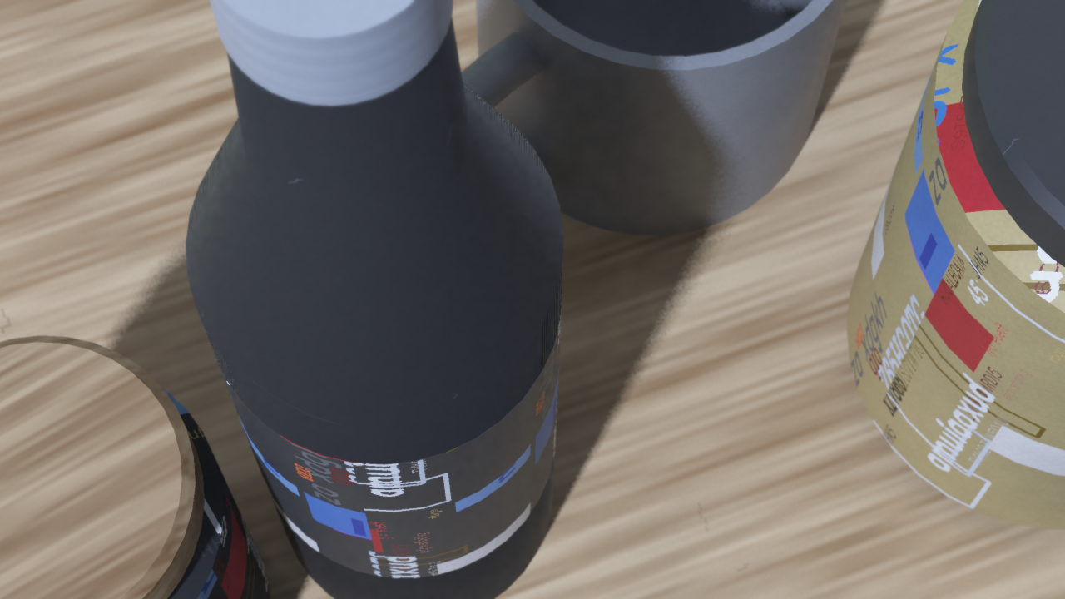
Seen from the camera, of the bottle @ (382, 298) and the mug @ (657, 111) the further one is the mug.
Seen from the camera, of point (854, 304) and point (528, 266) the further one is point (854, 304).
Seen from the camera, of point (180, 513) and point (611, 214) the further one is point (611, 214).
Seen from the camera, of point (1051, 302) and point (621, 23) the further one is point (621, 23).
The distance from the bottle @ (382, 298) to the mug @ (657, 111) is 13.8 centimeters.
